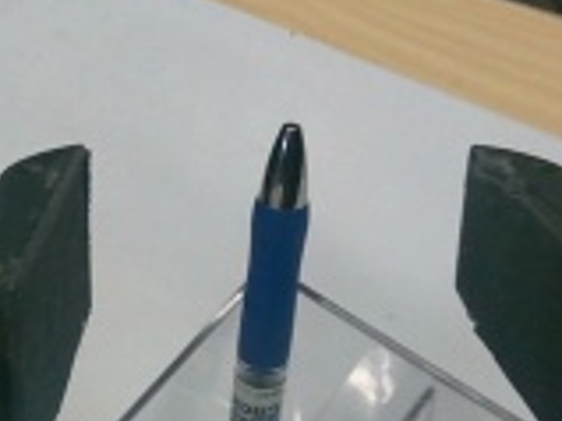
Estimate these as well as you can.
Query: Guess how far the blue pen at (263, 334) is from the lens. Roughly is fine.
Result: about 6 inches
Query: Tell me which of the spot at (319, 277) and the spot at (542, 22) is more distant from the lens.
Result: the spot at (542, 22)
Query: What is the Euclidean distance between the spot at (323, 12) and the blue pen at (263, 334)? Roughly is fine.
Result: about 12 inches
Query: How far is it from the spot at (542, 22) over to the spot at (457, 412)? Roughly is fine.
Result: about 9 inches
